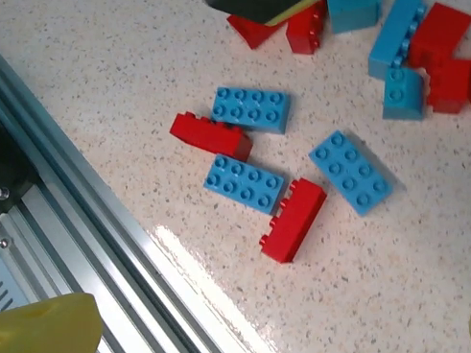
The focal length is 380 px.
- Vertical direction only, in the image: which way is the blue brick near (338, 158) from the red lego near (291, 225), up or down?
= up
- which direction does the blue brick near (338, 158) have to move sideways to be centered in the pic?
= left
